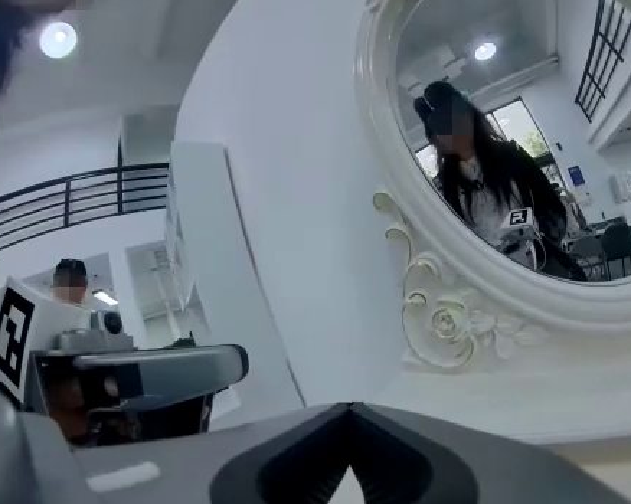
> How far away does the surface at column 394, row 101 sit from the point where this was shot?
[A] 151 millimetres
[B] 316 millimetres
B
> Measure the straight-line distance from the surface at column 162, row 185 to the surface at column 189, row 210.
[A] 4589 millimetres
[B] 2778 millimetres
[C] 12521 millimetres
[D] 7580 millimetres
B
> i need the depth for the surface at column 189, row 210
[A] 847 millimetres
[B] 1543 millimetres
A
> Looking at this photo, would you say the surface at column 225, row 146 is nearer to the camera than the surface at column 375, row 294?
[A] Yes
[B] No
B
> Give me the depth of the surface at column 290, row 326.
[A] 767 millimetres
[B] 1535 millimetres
A
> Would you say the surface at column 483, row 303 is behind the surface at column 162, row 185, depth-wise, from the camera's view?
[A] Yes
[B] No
B
